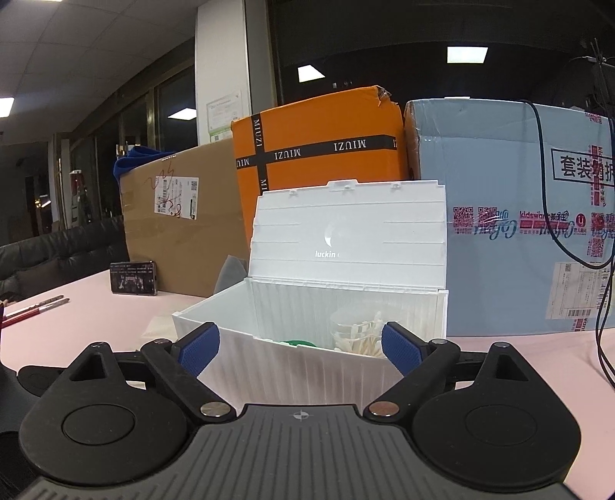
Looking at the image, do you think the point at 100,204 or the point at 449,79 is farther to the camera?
the point at 100,204

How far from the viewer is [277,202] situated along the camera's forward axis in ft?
1.044

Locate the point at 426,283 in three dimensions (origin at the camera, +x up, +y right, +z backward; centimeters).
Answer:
(-2.2, 11.1, -23.1)

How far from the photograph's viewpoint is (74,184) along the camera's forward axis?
357.1cm

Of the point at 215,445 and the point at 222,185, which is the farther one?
the point at 222,185

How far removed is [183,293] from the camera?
0.567m

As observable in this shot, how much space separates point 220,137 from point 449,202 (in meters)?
1.881

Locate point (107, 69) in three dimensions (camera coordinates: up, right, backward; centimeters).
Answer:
(212.5, -216.2, -218.1)

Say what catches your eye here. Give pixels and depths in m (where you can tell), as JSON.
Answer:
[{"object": "dark phone", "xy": [133, 277], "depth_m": 0.587}, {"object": "counter", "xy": [96, 307], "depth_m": 0.515}, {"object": "brown carton", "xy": [180, 230], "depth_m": 0.515}, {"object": "clear round container", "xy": [352, 327]}]

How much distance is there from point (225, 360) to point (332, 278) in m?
0.125

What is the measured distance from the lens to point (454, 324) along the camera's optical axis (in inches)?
12.09

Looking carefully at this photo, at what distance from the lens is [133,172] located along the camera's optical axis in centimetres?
54.9

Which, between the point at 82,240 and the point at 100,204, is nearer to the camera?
the point at 82,240

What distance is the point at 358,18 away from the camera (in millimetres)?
1958

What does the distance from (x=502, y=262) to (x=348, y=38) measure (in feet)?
8.984

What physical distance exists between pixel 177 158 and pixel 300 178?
296mm

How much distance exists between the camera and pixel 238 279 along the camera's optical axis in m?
0.310

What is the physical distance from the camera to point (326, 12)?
6.305 feet
